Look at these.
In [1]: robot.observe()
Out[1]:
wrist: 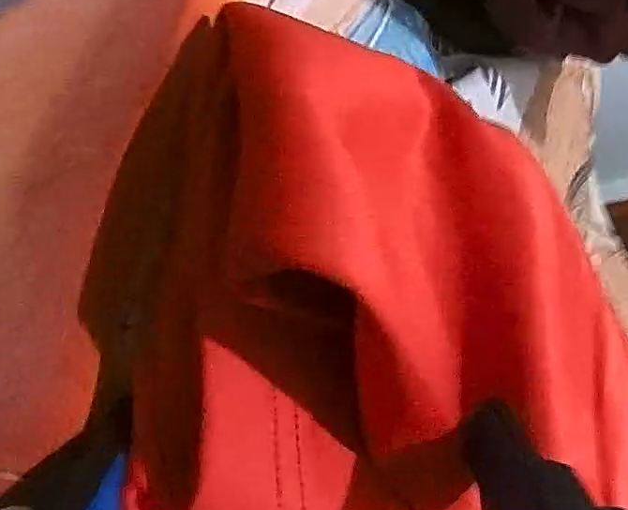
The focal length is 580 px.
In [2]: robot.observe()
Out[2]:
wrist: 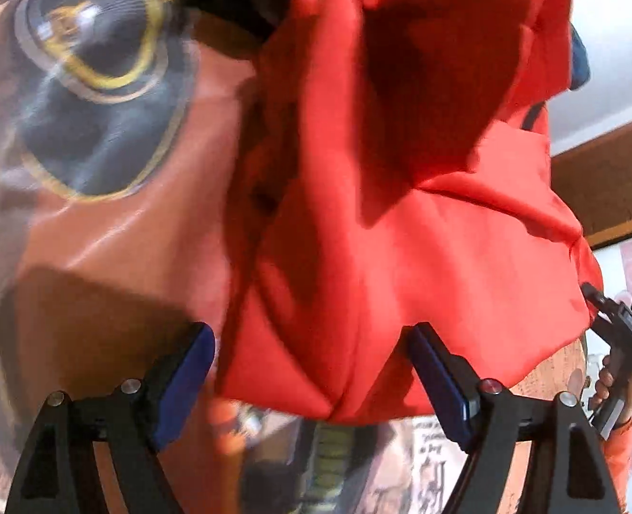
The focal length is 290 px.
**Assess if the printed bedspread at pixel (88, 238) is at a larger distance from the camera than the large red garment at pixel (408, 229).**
no

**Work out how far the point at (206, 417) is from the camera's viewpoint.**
0.100 m, roughly.

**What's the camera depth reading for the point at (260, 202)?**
About 0.127 m from the camera.

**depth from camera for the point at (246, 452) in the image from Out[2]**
Somewhere near 0.101 m.

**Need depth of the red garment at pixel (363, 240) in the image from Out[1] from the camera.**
That's 0.099 m.

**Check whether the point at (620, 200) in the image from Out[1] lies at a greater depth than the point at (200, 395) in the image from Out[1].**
yes

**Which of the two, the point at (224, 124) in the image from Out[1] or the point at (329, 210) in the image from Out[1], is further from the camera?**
The point at (224, 124) in the image from Out[1].

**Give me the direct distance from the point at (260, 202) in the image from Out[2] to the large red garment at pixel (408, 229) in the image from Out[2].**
About 0.065 m apart.

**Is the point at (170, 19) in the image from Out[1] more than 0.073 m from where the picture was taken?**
yes

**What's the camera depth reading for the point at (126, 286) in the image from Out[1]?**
0.119 m from the camera.

